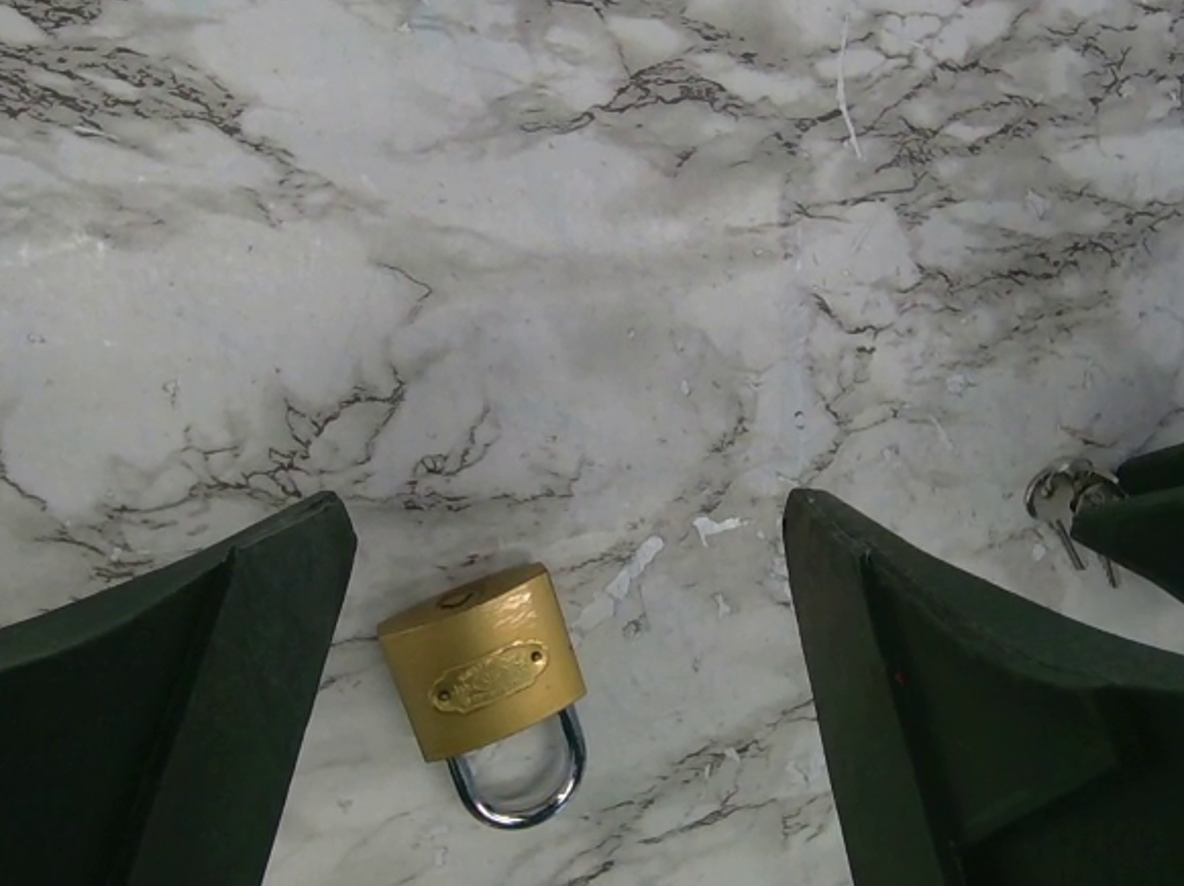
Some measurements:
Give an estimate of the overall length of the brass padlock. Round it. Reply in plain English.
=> End to end, the brass padlock spans about 7 cm.
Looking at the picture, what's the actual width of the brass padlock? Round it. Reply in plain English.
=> The breadth of the brass padlock is about 5 cm.
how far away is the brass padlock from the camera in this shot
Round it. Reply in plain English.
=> In camera coordinates, the brass padlock has a depth of 21 cm.
